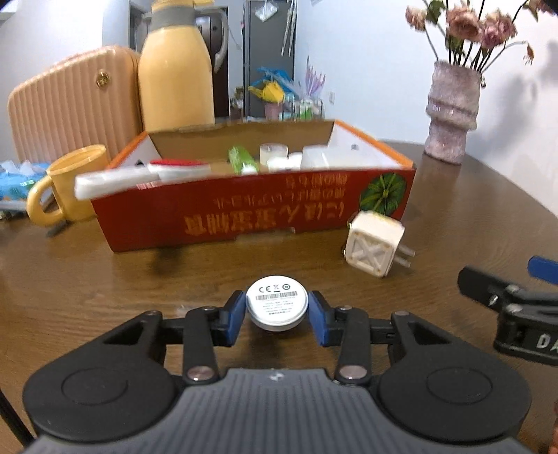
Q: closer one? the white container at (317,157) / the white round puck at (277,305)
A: The white round puck
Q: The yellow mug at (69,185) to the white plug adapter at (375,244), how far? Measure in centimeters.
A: 34.9 cm
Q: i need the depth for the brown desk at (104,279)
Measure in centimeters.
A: 19.9 cm
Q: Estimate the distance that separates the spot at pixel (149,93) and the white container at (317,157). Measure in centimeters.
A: 32.1 cm
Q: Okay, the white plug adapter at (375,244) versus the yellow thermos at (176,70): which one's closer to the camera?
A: The white plug adapter
